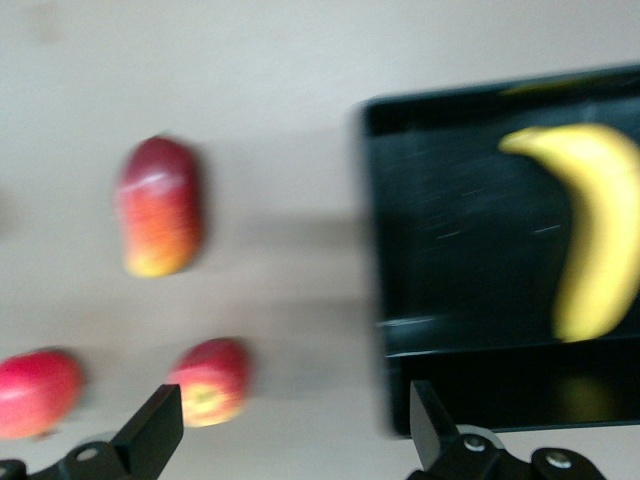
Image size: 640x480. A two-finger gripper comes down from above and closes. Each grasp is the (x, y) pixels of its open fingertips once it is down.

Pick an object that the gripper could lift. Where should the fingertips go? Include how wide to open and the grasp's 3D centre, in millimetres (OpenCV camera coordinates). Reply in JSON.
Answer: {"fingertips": [[117, 206], [214, 206]], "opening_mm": 85, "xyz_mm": [-133, -32, 326]}

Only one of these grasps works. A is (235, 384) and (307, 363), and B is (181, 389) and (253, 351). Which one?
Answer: B

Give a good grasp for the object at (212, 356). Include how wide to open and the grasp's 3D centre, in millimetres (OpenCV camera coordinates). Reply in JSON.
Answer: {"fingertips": [[171, 352], [257, 397]], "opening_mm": 90, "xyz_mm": [-100, 122, 359]}

